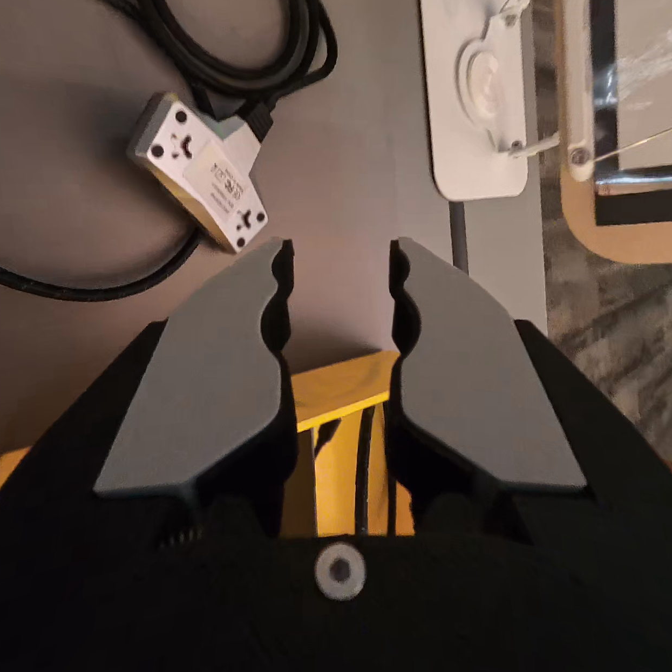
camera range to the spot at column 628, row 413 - 266.2cm
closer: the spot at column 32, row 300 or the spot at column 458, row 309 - the spot at column 458, row 309
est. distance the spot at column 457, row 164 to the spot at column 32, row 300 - 36.2cm
